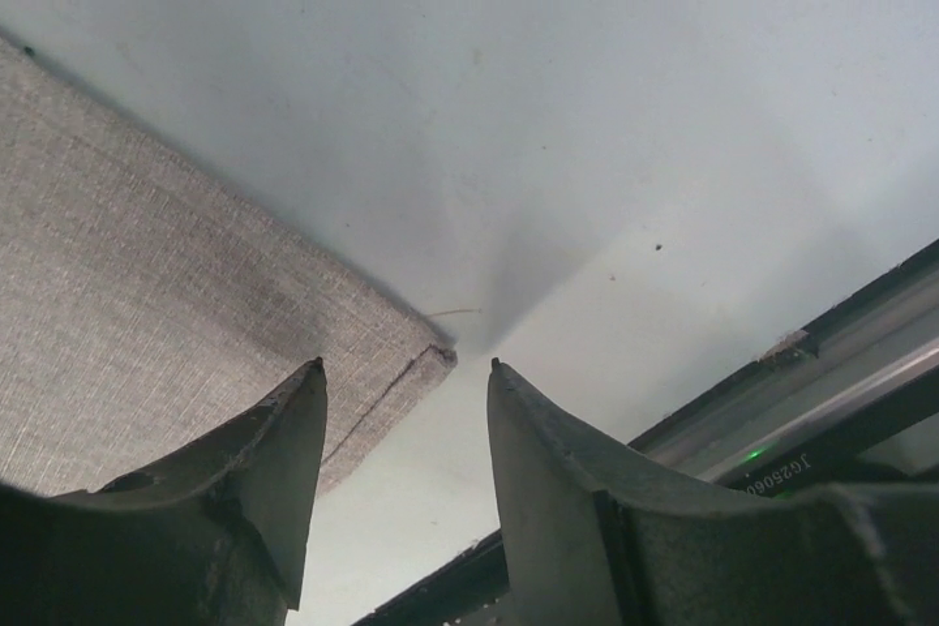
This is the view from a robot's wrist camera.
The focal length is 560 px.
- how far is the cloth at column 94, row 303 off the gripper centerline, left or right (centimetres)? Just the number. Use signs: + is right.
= -8.2
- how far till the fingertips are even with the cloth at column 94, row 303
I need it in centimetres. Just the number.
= 1.4
